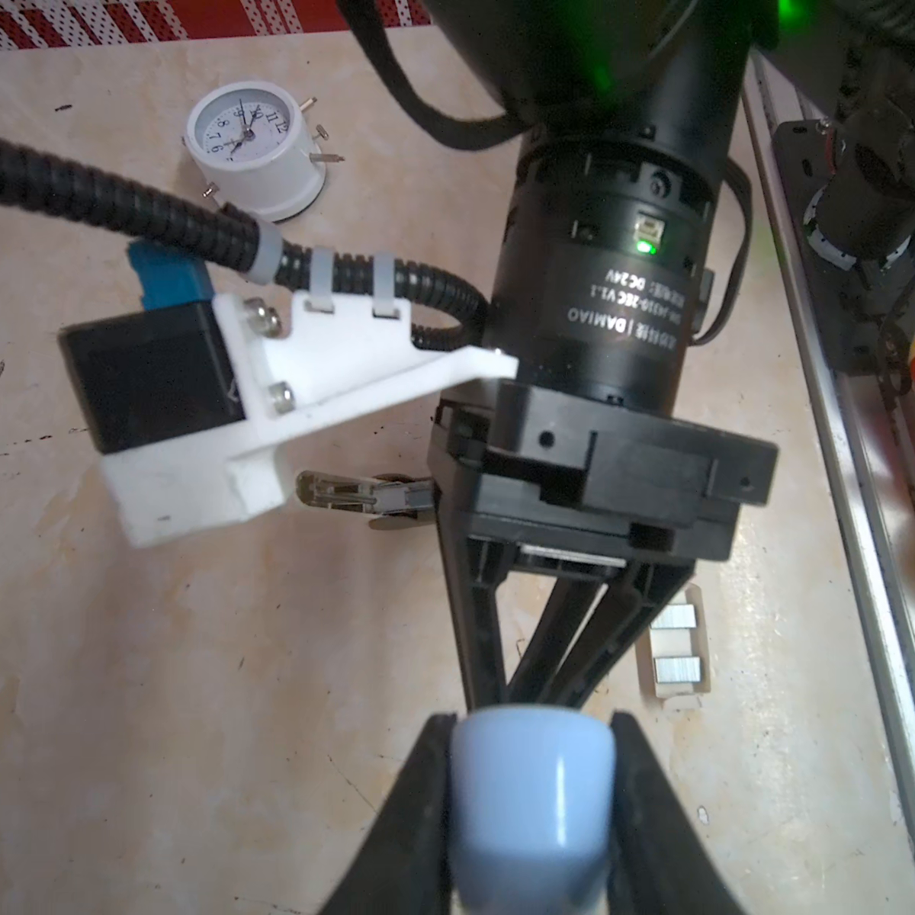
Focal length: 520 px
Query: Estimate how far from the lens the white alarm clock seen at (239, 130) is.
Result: It's about 37.2 centimetres away.
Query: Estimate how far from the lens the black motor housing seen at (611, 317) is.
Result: It's about 11.9 centimetres away.
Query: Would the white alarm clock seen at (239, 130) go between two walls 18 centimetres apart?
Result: Yes.
